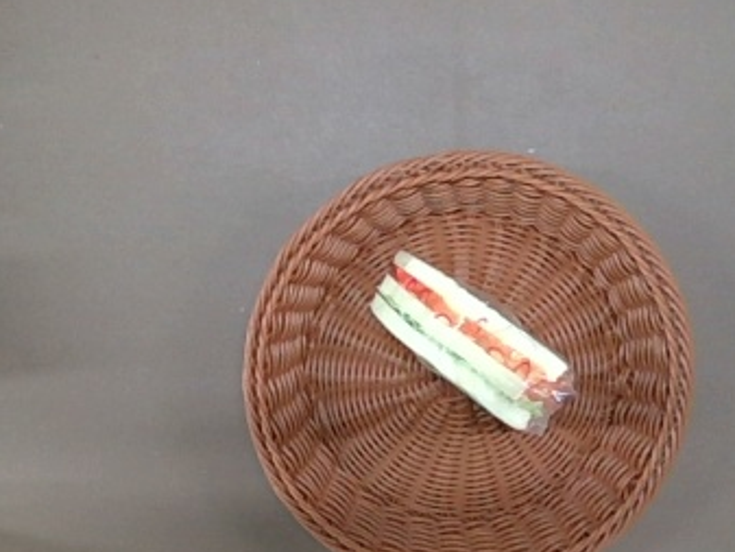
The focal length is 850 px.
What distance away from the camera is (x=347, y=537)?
562 millimetres

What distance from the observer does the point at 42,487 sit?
625 mm

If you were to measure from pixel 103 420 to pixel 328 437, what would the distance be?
0.168 metres

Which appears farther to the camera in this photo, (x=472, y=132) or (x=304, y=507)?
(x=472, y=132)

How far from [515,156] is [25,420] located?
40.0cm

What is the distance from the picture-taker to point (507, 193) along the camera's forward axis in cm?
55.6

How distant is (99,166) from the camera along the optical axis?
61.0 centimetres

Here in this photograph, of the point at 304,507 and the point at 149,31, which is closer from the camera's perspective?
the point at 304,507

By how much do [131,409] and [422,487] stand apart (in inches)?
8.67

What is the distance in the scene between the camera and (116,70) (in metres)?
0.606

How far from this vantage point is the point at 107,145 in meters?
0.609

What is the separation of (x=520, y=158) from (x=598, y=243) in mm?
79

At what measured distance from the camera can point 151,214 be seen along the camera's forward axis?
2.000 ft

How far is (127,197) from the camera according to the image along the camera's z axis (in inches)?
24.02

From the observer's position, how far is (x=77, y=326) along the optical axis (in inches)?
24.28

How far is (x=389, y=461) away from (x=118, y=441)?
0.201 meters

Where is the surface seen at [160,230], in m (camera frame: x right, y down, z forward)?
(-0.146, -0.031, 0.610)

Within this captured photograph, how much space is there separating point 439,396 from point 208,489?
187 mm

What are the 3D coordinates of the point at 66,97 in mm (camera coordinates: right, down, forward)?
(-208, -122, 609)

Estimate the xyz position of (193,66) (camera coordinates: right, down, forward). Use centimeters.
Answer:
(-11.9, -14.1, 60.3)
